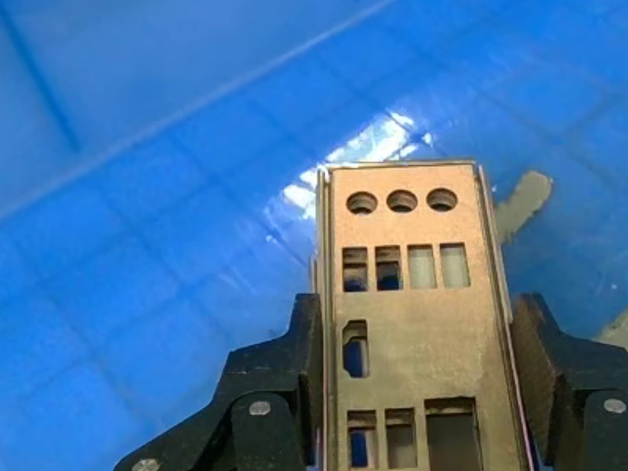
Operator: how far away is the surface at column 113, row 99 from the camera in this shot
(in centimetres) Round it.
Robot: Around 24 centimetres.
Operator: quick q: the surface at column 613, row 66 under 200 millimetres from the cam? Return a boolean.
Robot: False
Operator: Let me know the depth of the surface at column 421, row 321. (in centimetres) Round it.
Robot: It's 17 centimetres away.
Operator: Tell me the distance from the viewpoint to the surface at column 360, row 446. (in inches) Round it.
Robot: Around 6 inches.
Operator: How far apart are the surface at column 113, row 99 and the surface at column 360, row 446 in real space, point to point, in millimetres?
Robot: Approximately 147 millimetres.
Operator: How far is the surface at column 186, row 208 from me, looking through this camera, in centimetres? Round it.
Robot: I'd say 23 centimetres.
